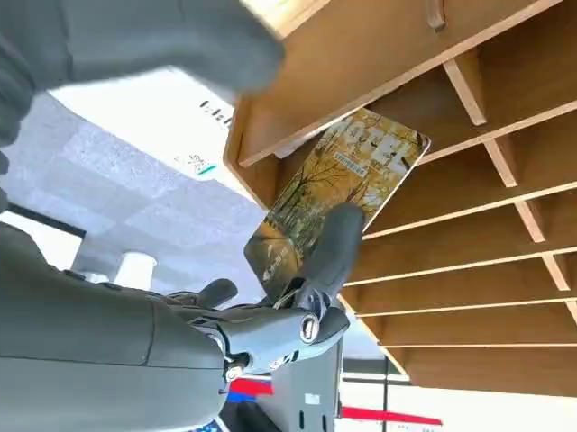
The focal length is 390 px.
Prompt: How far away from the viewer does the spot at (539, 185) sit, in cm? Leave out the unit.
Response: 12.0

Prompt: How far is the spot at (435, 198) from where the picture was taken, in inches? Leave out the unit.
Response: 5.7

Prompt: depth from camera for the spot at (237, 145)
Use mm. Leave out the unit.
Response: 165

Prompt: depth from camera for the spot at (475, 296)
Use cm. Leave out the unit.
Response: 16.4

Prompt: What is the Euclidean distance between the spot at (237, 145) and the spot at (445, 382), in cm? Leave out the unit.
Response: 15.8

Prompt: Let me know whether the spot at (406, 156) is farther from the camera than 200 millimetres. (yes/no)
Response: No

